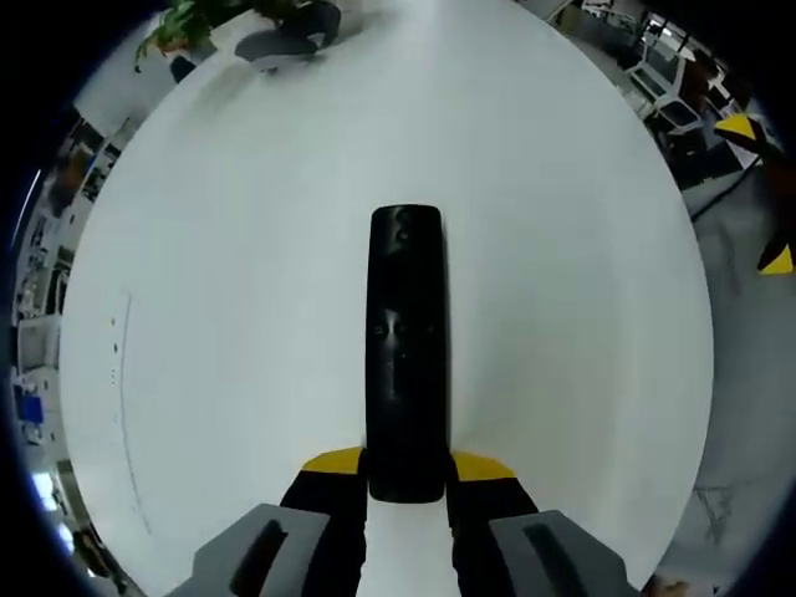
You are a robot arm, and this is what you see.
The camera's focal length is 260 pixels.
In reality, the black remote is 38 mm wide.
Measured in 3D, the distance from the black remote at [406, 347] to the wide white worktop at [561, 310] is 90 mm.
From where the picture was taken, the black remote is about 116 mm away.
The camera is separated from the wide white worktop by 132 mm.
